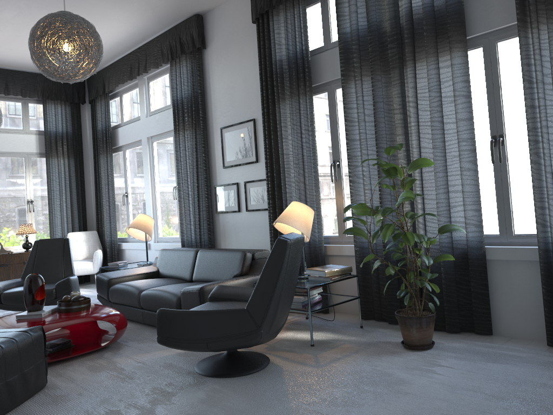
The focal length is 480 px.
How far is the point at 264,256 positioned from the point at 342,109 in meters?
1.50

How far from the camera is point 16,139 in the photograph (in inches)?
283

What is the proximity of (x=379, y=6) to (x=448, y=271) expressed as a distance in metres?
2.12

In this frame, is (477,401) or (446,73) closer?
(477,401)

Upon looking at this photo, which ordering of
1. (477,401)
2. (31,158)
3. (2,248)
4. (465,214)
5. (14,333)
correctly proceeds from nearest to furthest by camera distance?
1. (477,401)
2. (14,333)
3. (465,214)
4. (2,248)
5. (31,158)

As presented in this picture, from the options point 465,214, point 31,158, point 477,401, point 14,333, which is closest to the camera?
point 477,401

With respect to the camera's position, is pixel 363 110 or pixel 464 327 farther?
pixel 363 110

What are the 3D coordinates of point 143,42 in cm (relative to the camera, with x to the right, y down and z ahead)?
(-178, -195, 640)

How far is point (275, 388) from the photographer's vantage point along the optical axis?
8.57 ft

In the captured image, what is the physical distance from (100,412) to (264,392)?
2.80ft

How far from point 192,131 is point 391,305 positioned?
3.17m

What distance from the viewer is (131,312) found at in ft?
14.4

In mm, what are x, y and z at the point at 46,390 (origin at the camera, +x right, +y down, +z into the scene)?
(-1359, 1198, 2831)

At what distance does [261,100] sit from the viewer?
15.8 feet

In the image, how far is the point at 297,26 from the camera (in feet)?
14.5

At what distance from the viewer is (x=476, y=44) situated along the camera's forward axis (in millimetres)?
3381

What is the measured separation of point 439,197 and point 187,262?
2529mm

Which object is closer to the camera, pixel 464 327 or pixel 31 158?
pixel 464 327

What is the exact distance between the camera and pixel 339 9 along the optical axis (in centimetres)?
406

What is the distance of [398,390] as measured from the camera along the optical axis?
245 cm

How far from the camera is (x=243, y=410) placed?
7.70 ft

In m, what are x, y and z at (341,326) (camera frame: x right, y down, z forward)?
(0.52, 1.10, 3.80)

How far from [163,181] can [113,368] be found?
3633 mm
